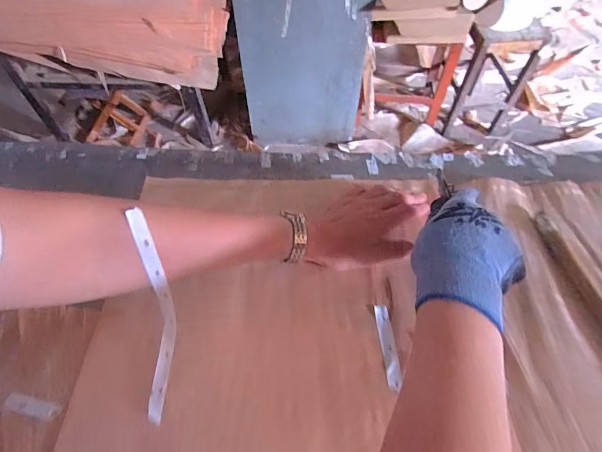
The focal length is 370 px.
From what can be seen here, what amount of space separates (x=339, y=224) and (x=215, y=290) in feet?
0.512

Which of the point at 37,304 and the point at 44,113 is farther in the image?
the point at 44,113

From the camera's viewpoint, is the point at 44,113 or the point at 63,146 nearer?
the point at 63,146

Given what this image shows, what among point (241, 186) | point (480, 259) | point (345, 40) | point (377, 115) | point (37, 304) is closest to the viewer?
point (37, 304)

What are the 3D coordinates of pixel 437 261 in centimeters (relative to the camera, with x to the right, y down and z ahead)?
(11.1, 2.9, 31.6)

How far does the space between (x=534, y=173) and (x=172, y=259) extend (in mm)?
493

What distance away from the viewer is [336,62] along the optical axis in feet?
4.338

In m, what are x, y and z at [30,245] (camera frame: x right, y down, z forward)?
(-0.194, 0.014, 0.249)

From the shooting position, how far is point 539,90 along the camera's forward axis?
1802 millimetres

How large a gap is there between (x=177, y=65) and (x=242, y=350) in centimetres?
110.0

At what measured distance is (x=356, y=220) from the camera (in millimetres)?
427

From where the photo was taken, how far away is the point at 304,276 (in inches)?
16.35

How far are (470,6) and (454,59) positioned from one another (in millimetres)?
382

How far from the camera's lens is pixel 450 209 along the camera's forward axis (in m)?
0.361

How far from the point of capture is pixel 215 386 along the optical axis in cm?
35.5

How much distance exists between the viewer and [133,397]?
0.339 m

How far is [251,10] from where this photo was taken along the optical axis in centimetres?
116.0

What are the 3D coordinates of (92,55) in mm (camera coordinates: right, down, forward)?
(-681, -554, 1149)

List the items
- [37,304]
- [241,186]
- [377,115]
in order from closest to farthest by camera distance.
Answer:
[37,304] < [241,186] < [377,115]

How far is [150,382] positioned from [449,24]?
132.5 centimetres

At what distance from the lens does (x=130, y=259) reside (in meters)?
0.294

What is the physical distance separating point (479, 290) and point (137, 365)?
316 millimetres

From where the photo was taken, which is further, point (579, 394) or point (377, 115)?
point (377, 115)
